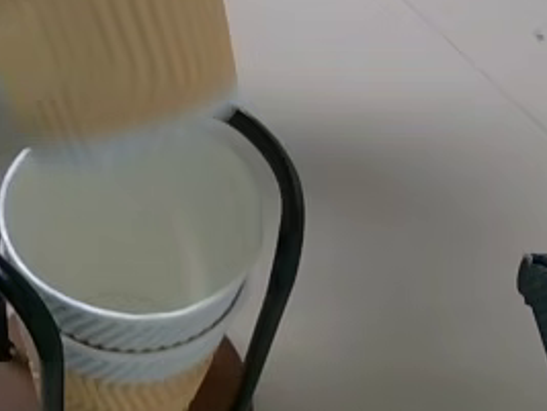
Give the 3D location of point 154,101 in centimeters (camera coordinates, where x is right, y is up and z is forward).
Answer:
(-2.7, 2.3, 18.0)

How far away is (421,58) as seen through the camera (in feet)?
1.521

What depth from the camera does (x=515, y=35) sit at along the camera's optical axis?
49.5cm

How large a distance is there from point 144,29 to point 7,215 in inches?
2.49

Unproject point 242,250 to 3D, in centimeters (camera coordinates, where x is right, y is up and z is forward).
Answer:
(-0.9, -1.2, 21.6)

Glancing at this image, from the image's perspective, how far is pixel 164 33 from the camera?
174 mm

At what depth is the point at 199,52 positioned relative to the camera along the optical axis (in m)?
0.180

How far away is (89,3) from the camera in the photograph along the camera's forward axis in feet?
0.548

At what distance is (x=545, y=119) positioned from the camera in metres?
0.450

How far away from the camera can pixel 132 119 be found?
0.594 feet

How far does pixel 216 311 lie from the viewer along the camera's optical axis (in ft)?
0.675

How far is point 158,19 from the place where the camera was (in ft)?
0.566

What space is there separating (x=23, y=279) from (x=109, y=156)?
0.115ft

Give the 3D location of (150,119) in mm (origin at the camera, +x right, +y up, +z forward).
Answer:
(-28, 20, 182)
